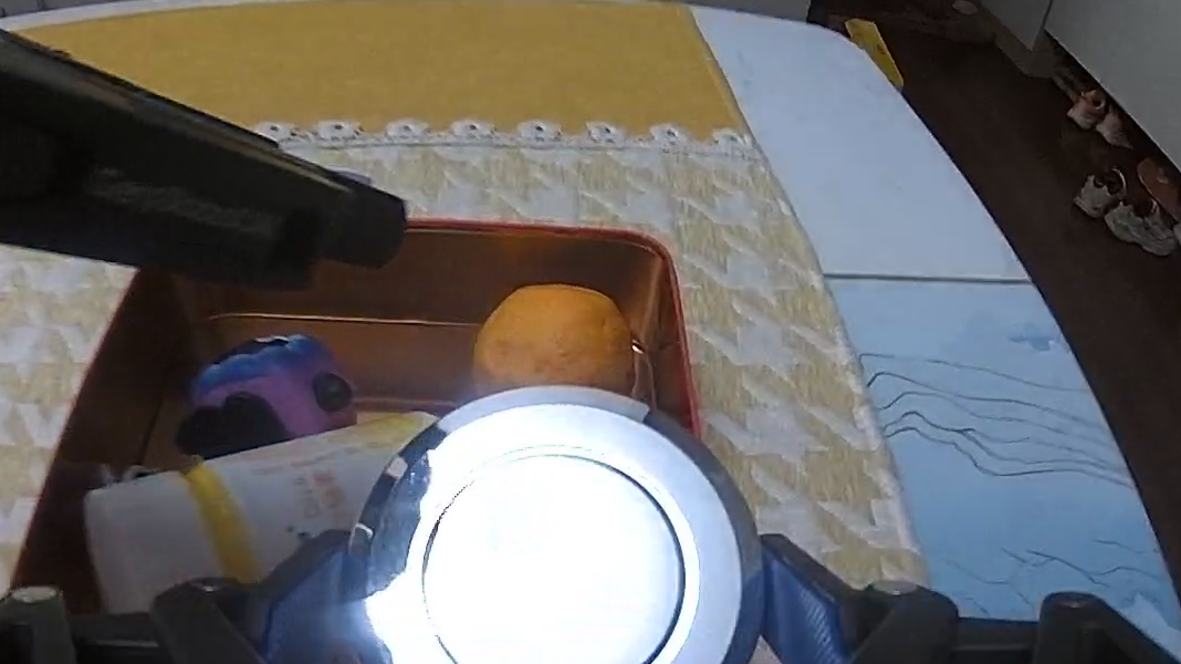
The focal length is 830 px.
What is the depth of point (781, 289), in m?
0.358
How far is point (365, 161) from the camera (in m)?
0.398
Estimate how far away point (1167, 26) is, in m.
1.590
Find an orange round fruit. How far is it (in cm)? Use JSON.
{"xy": [549, 331], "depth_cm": 25.4}
